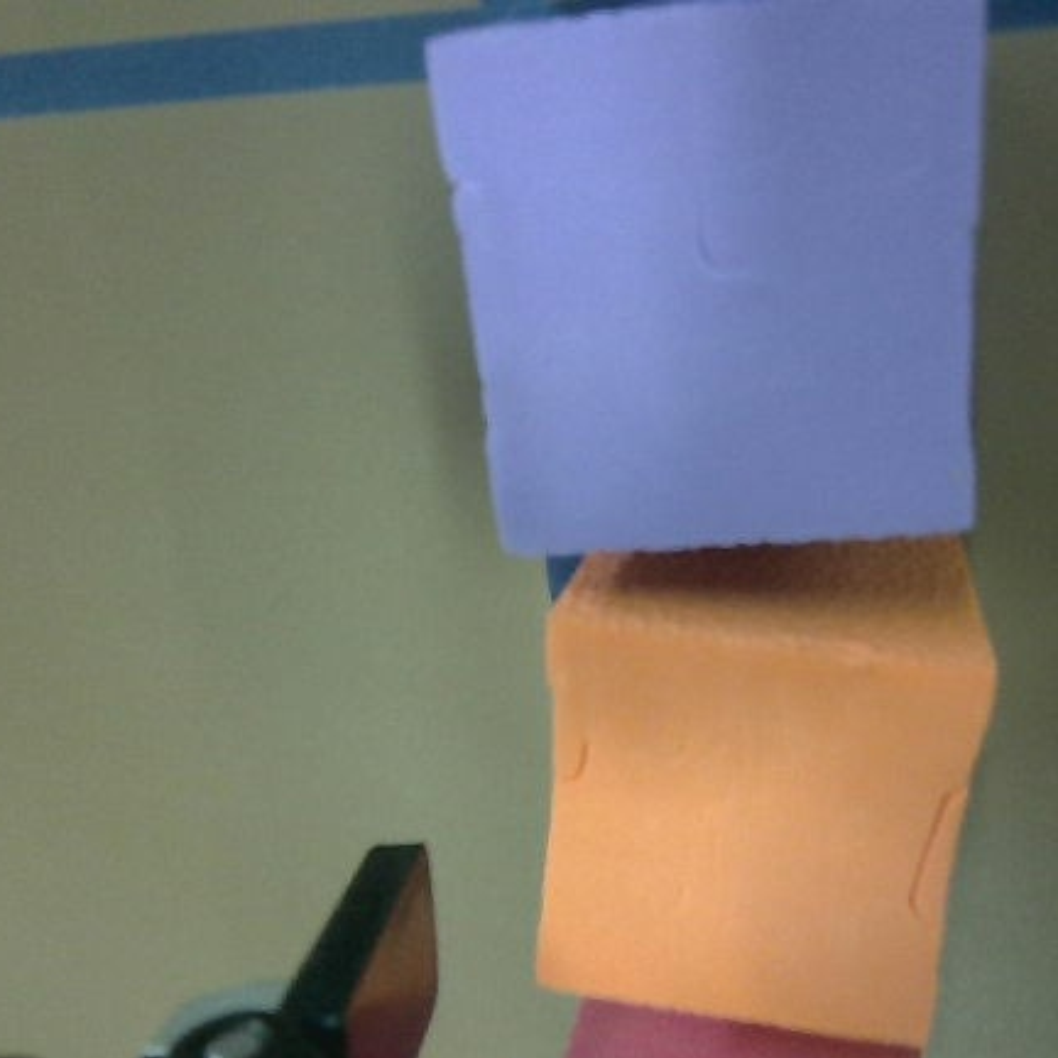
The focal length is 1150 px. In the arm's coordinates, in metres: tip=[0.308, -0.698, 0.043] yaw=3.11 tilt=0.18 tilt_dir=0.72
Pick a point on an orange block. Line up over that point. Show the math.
Orange block: at (762, 787)
Going straight down, the gripper lands at: (776, 859)
Gap right in the picture ≈ -0.002 m
Gap up in the picture ≈ 0.011 m
Picture right, in the arm's axes = (cos(yaw), sin(yaw)) = (cos(3.11), sin(3.11)) = (-1.000, 0.032)
Picture up, in the arm's axes = (-sin(yaw), cos(yaw)) = (-0.032, -1.000)
Move = gap right * picture right + gap up * picture up = -0.002 * (-1.000, 0.032) + 0.011 * (-0.032, -1.000) = (0.002, -0.011) m
New position = tip + move = (0.308, -0.698) + (0.002, -0.011) = (0.310, -0.709) m
Distance to move = sqrt(0.002^2 + (-0.011)^2) = 0.011 m
Lined up already (within 0.02 m)? 0.011 < 0.02, so yes
